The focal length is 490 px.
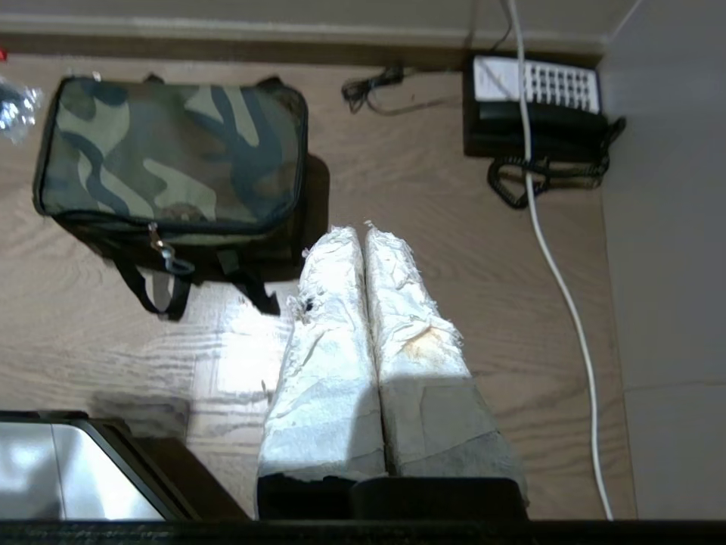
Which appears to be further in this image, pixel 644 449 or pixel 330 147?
pixel 330 147

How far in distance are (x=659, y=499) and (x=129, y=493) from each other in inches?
23.58

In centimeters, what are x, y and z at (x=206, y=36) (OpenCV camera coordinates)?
(-24.6, -37.1, 74.6)

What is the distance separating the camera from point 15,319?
0.663 m

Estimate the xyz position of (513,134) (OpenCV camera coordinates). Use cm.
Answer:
(22.1, -20.5, 74.4)

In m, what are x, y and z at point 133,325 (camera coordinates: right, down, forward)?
(-0.331, 0.077, 0.674)

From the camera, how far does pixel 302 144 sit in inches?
23.00

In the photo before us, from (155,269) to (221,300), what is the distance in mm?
106

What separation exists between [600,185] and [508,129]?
6.79 inches

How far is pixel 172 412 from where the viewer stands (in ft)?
2.126

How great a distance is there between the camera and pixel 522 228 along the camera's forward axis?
29.90 inches

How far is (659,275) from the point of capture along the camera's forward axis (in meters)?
0.635

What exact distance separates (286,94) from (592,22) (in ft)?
1.594

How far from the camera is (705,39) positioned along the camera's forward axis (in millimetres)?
586

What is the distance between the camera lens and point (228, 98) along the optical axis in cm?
58.9

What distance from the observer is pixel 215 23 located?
0.732 metres

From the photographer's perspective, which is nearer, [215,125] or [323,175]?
[215,125]

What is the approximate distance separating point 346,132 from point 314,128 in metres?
0.052

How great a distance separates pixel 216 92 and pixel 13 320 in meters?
0.445

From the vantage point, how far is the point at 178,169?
0.558 m

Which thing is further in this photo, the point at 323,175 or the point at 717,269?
the point at 323,175
